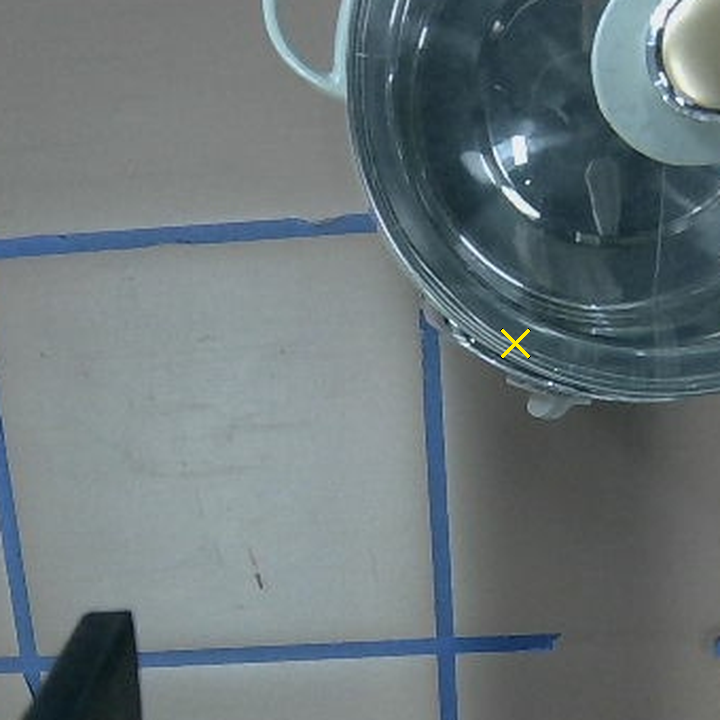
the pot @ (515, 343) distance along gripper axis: 231 millimeters
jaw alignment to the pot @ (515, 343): 42 millimeters to the right, then 10 millimeters up
